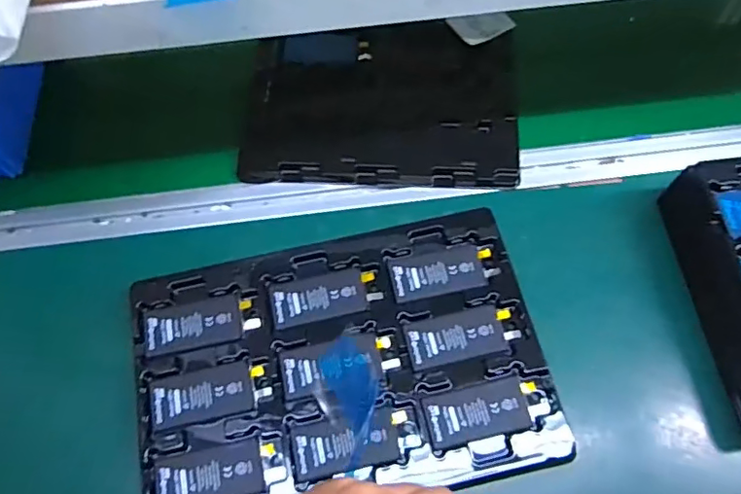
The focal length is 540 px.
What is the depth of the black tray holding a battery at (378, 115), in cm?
56.8
